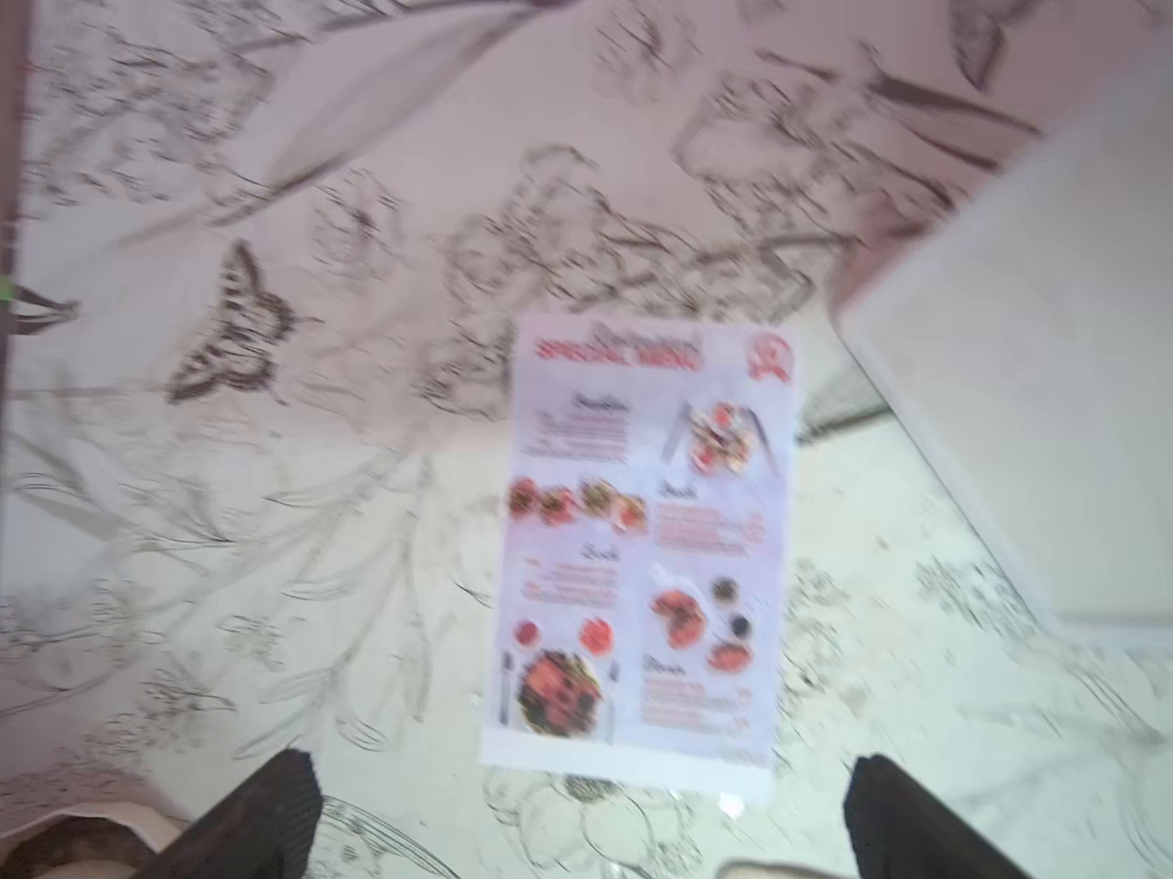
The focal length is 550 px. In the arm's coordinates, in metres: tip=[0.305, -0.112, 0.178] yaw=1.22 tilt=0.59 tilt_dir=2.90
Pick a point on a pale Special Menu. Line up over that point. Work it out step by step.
Pale Special Menu: pixel (639, 592)
Going straight down, the gripper lands at: (609, 630)
Gap right in the image ≈ 0.015 m
Gap up in the image ≈ 0.018 m
Image right, in the arm's axes = (cos(yaw), sin(yaw)) = (cos(1.22), sin(1.22)) = (0.344, 0.939)
Image up, in the arm's axes = (-sin(yaw), cos(yaw)) = (-0.939, 0.344)
Move = gap right · image right + gap up · image up = 0.015 · (0.344, 0.939) + 0.018 · (-0.939, 0.344) = (-0.012, 0.020) m
Target = tip + move = (0.305, -0.112) + (-0.012, 0.020) = (0.293, -0.092) m
Distance to move = √((-0.012)² + 0.020²) = 0.023 m
Already lined up (within 0.02 m)? 0.023 ≥ 0.02, so no
